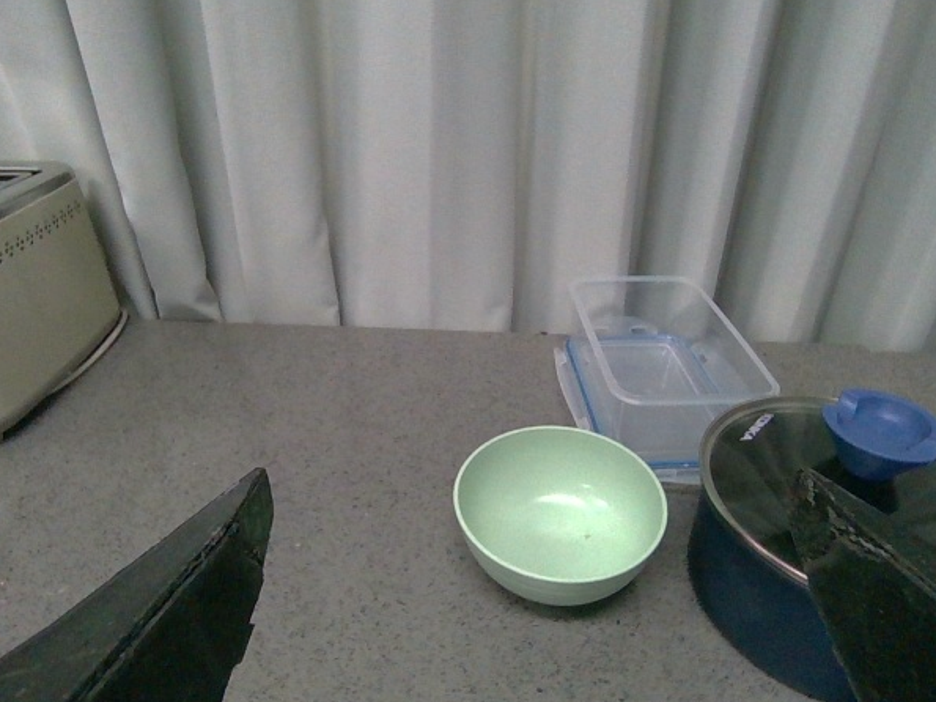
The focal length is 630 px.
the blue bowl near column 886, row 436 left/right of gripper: Right.
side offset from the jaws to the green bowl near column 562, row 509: Right: 5.9 centimetres.
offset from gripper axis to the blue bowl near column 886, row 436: Right: 21.1 centimetres, then down: 13.5 centimetres.
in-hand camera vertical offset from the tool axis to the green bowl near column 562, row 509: Down: 25.4 centimetres.
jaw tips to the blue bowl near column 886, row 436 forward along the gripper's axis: 18.2 centimetres.
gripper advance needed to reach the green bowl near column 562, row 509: 25.0 centimetres.
